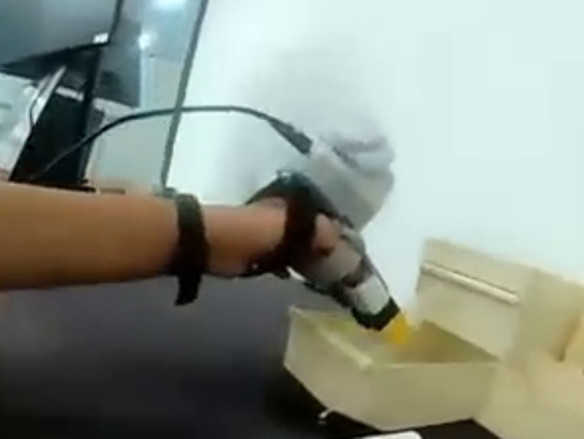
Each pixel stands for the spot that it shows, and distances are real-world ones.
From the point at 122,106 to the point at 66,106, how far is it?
26.7cm

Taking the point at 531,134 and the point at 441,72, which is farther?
the point at 441,72

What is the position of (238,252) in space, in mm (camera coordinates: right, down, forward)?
(-36, 22, 282)

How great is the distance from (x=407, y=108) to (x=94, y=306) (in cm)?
67.0

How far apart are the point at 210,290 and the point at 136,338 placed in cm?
26.5

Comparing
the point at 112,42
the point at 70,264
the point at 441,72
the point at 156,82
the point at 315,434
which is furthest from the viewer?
the point at 156,82

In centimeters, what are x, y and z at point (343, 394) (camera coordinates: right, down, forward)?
(3.9, 12.5, 28.7)

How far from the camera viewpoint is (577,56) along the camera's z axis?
19.13 inches

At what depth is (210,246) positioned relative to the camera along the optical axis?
0.272 metres

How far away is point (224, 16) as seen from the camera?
212.5 cm

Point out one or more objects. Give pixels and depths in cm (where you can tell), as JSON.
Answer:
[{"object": "white wall", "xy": [581, 56]}, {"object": "wooden organizer", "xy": [581, 376], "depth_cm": 30.0}, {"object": "dark band", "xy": [190, 246]}]

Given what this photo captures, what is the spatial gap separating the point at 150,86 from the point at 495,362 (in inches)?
102.70

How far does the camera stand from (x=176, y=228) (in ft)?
0.861

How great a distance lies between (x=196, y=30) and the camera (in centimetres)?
253.8

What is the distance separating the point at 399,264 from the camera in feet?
2.514

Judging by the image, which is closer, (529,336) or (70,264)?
(70,264)

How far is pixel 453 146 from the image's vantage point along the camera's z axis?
2.279 ft

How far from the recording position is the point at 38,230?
0.710ft
